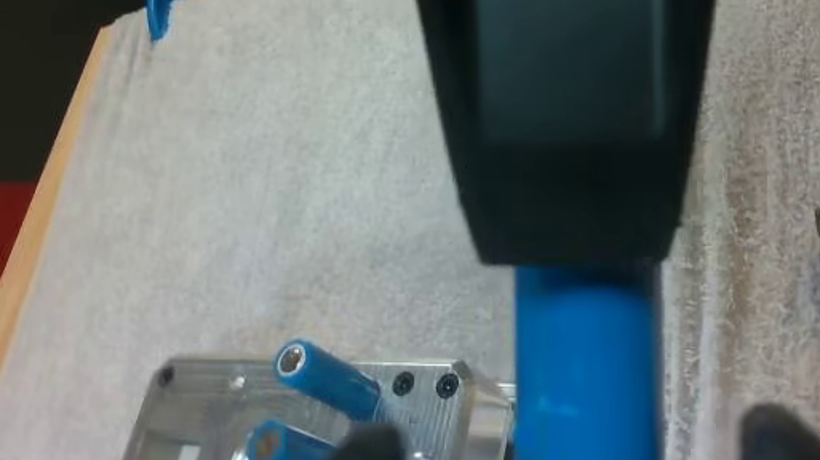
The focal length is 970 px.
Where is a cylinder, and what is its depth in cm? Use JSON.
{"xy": [589, 425], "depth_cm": 11.2}
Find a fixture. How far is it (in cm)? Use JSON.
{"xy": [200, 409], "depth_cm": 45.2}
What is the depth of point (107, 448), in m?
0.554
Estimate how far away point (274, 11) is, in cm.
68.3
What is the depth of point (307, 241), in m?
0.557
